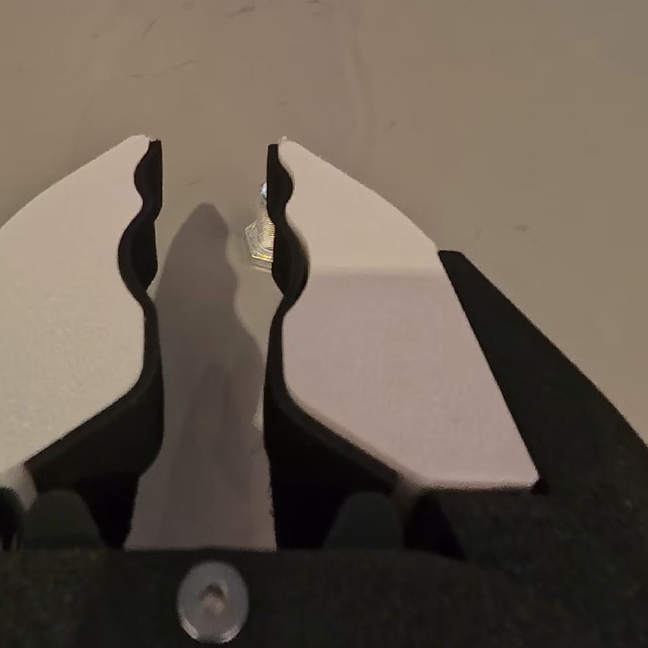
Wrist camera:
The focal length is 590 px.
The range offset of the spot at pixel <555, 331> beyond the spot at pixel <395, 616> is 14 centimeters.
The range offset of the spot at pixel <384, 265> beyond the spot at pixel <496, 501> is 2 centimeters.
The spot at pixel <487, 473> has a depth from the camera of 7 centimeters.
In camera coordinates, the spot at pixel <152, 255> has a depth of 10 centimeters.
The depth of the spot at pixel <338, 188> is 11 centimeters.
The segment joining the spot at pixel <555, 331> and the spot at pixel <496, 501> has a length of 14 centimeters.
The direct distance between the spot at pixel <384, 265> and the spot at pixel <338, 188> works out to 2 centimeters.
